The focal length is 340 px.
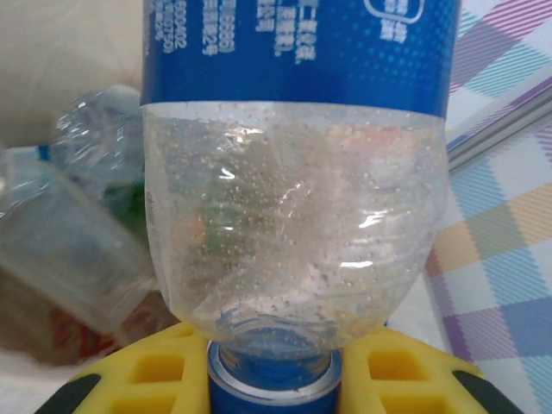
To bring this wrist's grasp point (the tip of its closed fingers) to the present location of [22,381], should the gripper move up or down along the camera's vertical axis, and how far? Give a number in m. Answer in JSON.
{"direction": "down", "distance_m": 0.055}

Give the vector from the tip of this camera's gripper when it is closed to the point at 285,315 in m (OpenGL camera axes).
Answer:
(0.002, 0.015, 0.029)

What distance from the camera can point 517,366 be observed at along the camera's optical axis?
0.588 m

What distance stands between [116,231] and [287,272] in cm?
19.2

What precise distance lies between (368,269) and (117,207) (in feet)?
0.859

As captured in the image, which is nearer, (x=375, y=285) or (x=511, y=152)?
(x=375, y=285)

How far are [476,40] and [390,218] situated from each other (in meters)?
0.503

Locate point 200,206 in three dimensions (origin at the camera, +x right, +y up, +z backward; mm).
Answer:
(-13, 0, -65)

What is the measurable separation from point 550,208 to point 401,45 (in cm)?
68.2

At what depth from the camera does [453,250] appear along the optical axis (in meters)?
0.710

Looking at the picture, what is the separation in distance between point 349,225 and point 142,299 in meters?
0.197

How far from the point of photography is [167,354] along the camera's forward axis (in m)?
0.070

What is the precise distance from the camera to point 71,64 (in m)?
0.273

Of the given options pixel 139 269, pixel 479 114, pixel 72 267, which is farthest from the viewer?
pixel 479 114

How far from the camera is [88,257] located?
0.673 ft

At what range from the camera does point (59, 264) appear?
0.195 metres

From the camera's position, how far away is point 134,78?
1.005 feet

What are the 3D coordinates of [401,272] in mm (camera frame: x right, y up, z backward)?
(27, -13, -69)

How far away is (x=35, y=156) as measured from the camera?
24.3cm

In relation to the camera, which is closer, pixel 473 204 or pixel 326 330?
pixel 326 330

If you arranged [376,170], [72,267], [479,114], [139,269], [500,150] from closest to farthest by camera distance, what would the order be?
1. [376,170]
2. [72,267]
3. [139,269]
4. [479,114]
5. [500,150]

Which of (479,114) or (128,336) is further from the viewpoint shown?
(479,114)

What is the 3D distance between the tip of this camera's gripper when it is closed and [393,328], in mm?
559

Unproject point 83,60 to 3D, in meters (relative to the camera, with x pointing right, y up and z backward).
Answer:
(-0.155, 0.121, -0.276)

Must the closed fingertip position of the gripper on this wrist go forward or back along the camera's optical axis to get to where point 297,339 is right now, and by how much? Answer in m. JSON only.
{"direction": "back", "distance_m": 0.028}

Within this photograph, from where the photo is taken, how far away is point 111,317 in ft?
0.686

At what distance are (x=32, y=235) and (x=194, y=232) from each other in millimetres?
170
